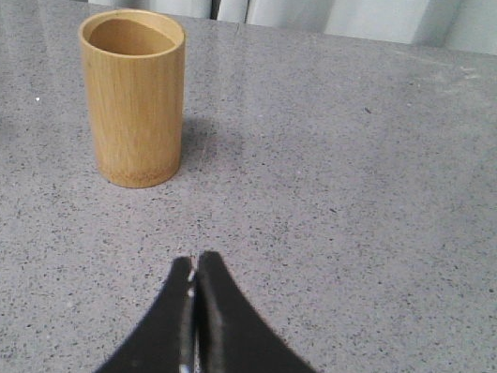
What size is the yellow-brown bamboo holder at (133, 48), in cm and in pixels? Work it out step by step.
Actual size: about 14.8 cm
Edge pixels: (131, 9), (131, 186)
Size in pixels = 186 - 9 = 177 px
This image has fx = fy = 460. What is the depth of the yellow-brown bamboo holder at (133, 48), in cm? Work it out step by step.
Depth = focal length * actual size / size in pixels = 460 * 14.8 / 177 = 38.5 cm
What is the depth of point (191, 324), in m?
0.084
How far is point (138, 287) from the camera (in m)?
0.332
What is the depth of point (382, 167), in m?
0.449
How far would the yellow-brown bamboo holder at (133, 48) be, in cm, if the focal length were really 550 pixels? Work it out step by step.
Depth = focal length * actual size / size in pixels = 550 * 14.8 / 177 = 46.0 cm
